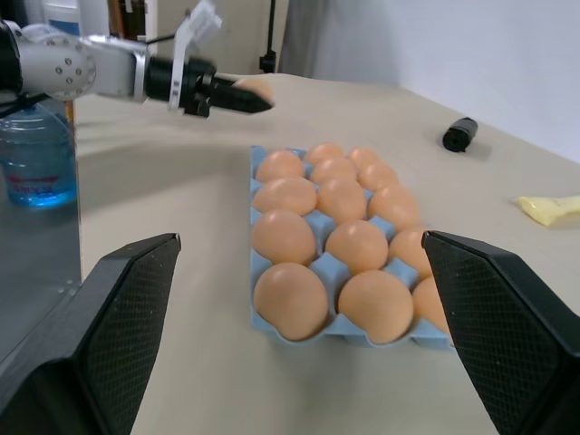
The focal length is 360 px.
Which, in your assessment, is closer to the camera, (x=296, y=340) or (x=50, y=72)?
(x=296, y=340)

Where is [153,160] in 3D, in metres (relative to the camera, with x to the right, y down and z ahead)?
(-0.137, -0.059, 0.375)

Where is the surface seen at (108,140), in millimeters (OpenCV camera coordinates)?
(-195, -84, 393)

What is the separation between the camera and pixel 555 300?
6.4 centimetres

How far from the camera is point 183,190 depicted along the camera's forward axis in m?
0.34

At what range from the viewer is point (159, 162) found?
37.3 centimetres

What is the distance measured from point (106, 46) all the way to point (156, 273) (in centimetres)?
34.2

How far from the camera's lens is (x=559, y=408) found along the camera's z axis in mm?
57

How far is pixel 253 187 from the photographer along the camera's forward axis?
0.29m

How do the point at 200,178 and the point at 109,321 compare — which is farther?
the point at 200,178

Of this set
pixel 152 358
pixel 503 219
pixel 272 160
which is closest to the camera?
pixel 152 358

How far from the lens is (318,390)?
0.19 m

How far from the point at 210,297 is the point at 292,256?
0.06 meters

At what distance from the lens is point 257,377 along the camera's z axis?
0.19 metres

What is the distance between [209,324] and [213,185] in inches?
6.77

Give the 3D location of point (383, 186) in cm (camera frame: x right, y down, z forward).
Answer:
(8.8, -2.7, 31.4)

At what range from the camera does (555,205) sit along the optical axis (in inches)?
16.03

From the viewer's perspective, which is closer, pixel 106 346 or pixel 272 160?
pixel 106 346

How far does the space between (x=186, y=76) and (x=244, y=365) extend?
0.989ft

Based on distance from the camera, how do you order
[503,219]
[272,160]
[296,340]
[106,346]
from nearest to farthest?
1. [106,346]
2. [296,340]
3. [272,160]
4. [503,219]

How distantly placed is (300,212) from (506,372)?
0.20 m

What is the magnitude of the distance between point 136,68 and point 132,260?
0.35 meters

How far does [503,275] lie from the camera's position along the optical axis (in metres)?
0.07
